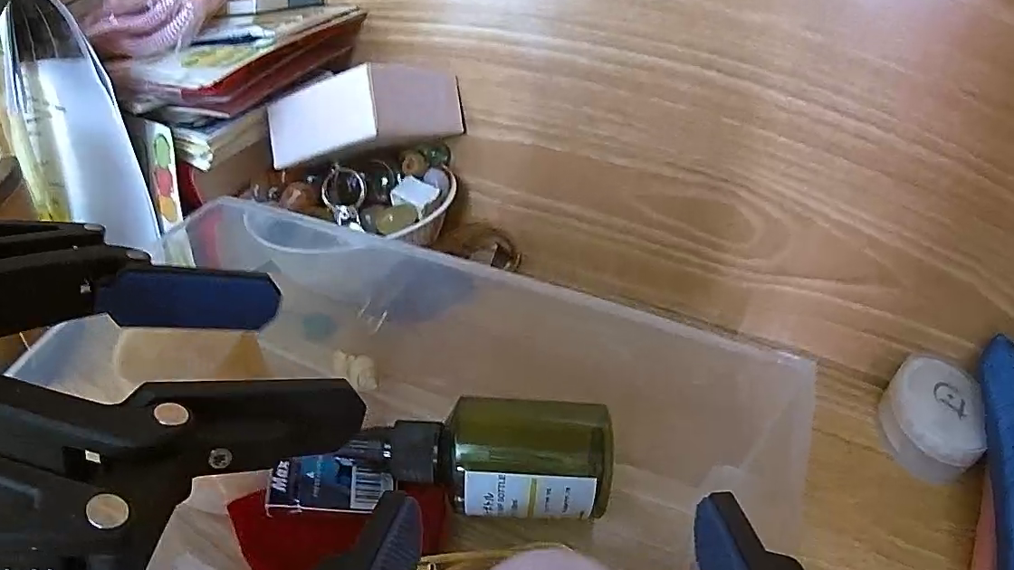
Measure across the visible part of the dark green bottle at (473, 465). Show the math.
Real size ≈ 3.9 cm
Edge pixels: (471, 515), (476, 397)
Size in the image = √((476 − 471)² + (515 − 397)²) = 118 px
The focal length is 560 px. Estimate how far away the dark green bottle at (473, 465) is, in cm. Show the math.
Distance from the camera = focal length × real size ÷ size in the image = 560 × 3.9 ÷ 118 = 18.5 cm
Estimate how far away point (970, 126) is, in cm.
17.5
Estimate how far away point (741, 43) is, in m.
0.201
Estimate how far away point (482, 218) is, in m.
0.308
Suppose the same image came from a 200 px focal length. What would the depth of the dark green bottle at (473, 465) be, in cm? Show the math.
Distance from the camera = focal length × real size ÷ size in the image = 200 × 3.9 ÷ 118 = 6.6 cm
